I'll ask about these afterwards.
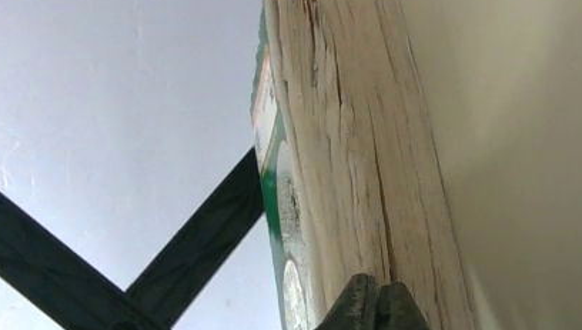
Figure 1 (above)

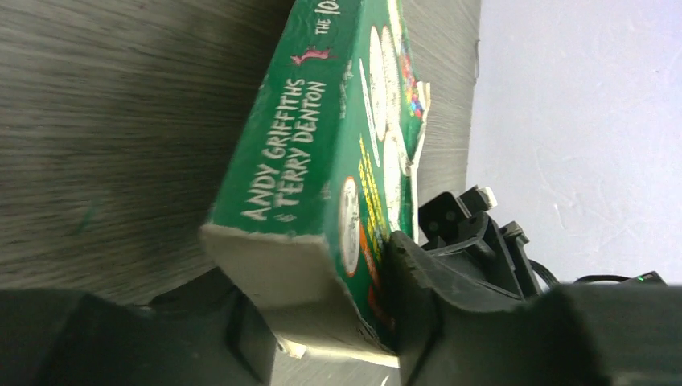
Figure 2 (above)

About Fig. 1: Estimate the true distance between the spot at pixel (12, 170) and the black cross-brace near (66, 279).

About 179 millimeters.

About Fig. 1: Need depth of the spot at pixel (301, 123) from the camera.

About 168 millimeters.

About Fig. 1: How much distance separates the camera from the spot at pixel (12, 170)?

About 421 millimeters.

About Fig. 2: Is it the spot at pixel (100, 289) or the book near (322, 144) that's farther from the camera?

The spot at pixel (100, 289).

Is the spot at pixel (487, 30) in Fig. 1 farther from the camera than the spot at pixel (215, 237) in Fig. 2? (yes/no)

Yes.

